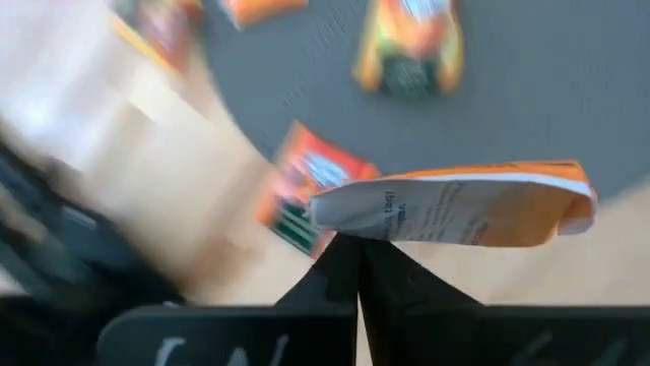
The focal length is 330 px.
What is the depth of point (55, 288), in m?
0.26
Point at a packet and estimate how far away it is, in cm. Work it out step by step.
Position in the image: (315, 167)
Endpoints: (283, 238), (337, 148)
Apparent size = √((337 − 283)² + (238 − 148)²) = 105 px
Actual size ≈ 7.6 cm
Depth = focal length × actual size / apparent size = 330 × 7.6 / 105 = 23.9 cm
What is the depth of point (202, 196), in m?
0.26
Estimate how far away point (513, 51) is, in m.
0.21
